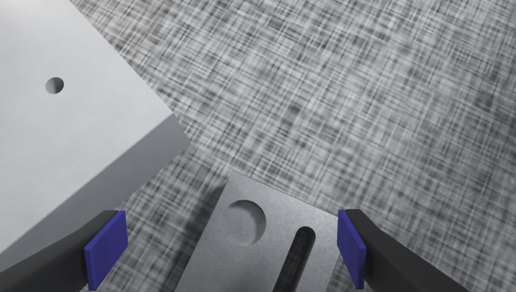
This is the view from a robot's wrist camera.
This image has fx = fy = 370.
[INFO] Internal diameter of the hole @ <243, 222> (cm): 2.4
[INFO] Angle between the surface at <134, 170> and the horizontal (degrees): 90
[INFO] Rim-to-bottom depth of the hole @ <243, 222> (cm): 0.9
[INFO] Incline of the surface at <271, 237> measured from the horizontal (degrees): 0
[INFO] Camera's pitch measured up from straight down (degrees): 16
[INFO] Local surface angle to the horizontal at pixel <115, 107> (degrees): 0
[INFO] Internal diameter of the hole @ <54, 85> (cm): 0.9
